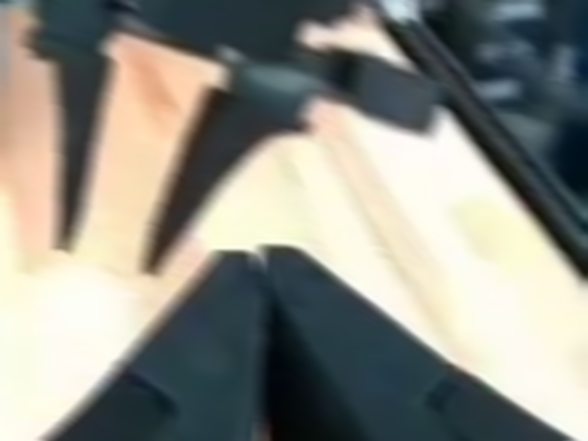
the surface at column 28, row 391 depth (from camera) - 45 cm
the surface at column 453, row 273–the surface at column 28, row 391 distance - 23 cm
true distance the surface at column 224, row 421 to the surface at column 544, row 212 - 54 cm
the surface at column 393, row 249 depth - 55 cm
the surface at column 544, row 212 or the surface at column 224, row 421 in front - The surface at column 224, row 421
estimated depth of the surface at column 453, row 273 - 54 cm
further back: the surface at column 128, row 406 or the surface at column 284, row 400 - The surface at column 284, row 400
